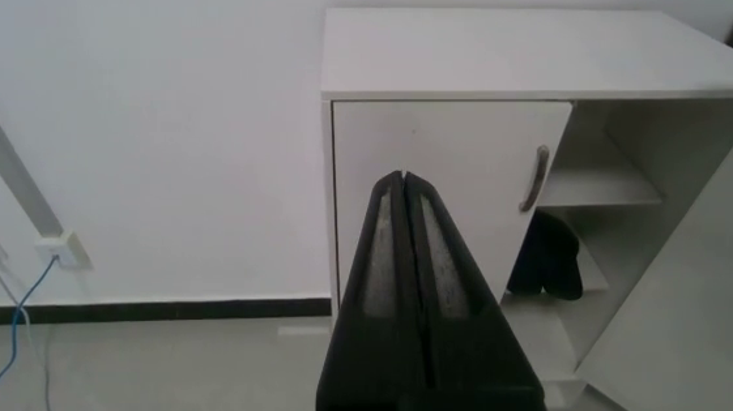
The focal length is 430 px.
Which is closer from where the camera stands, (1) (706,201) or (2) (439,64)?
(2) (439,64)

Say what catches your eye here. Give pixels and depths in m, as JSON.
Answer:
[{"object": "shelf", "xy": [606, 180], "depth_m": 0.618}]

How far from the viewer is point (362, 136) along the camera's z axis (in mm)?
417

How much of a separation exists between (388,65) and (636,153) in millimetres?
464

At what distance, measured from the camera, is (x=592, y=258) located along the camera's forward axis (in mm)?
784

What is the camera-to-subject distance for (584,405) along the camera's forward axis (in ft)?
3.04

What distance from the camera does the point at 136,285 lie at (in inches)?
37.42

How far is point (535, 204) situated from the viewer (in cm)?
49.0

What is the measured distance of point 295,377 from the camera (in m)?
0.94

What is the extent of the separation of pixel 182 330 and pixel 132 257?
228 mm

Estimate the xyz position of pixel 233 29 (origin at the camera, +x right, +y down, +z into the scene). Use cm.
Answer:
(-18.9, -25.1, 61.1)

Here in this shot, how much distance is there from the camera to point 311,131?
718 mm

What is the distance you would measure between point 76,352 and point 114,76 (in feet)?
2.25

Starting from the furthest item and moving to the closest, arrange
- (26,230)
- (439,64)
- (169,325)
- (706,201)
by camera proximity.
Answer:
(169,325), (26,230), (706,201), (439,64)

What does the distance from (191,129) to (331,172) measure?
0.38 metres

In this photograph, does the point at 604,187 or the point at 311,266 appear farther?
the point at 311,266

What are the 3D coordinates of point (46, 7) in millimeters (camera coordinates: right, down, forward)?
(-431, -267, 578)

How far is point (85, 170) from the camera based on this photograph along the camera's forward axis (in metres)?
0.75
